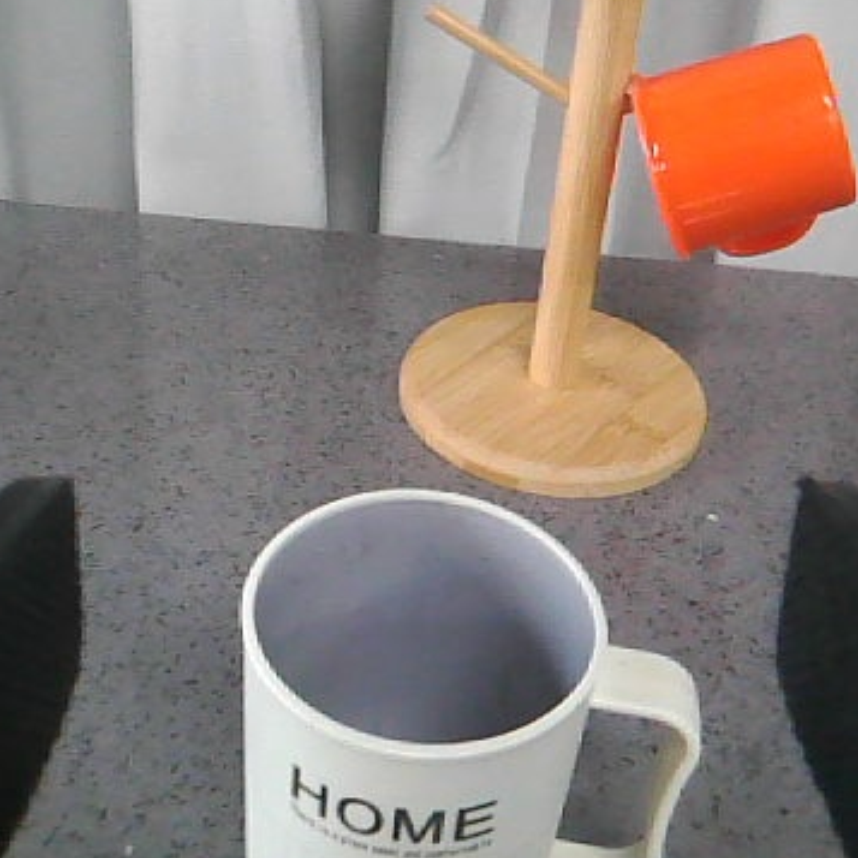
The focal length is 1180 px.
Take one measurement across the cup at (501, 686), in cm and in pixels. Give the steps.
Actual size ~ 10.2 cm
Edge pixels: (246, 686), (693, 686)
Size in the image = 693 - 246 = 447 px
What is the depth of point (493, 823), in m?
0.252
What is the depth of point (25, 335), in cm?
53.1
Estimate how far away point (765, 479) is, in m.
0.479
